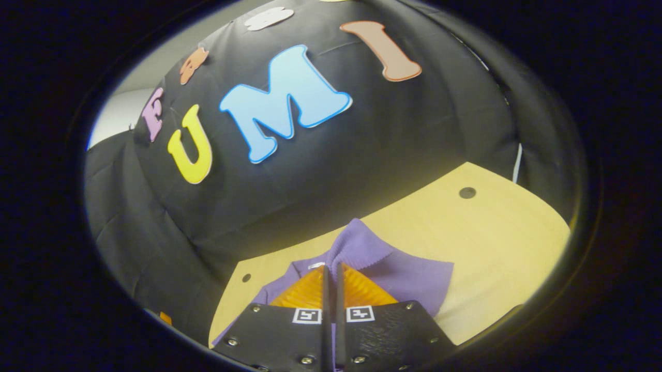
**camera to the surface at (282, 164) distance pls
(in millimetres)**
Somewhere near 475 millimetres.

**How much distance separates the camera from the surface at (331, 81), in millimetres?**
The depth is 353 millimetres.

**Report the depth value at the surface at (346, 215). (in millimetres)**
The camera is 545 millimetres from the surface at (346, 215).

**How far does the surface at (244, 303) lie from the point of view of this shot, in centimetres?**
The surface at (244, 303) sits about 38.8 centimetres away.

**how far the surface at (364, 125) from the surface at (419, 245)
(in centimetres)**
Roughly 37.1 centimetres.

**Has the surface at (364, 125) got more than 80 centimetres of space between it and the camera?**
No.

